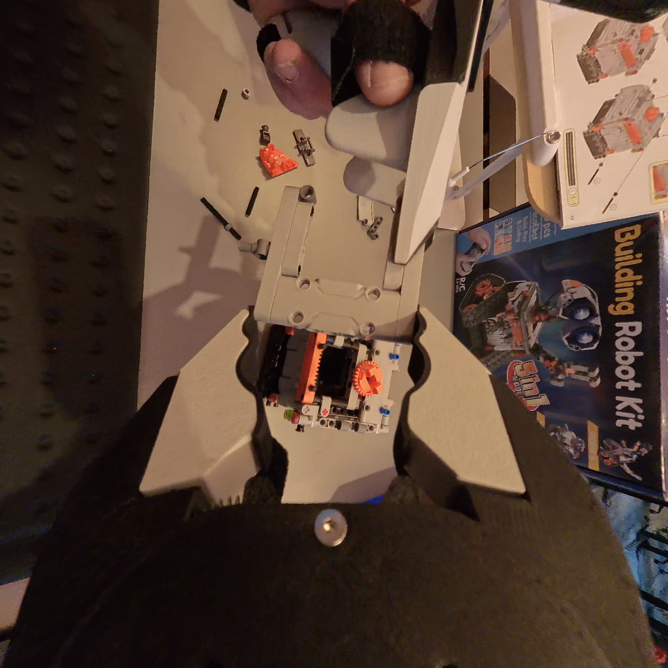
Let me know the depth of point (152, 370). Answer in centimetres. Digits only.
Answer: 24.0
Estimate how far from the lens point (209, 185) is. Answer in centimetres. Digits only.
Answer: 26.6
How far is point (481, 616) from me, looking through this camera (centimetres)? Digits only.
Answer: 4.0
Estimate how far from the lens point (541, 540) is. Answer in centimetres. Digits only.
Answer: 5.1
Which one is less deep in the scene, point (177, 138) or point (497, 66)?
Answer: point (177, 138)
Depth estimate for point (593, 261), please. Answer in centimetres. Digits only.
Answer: 30.0
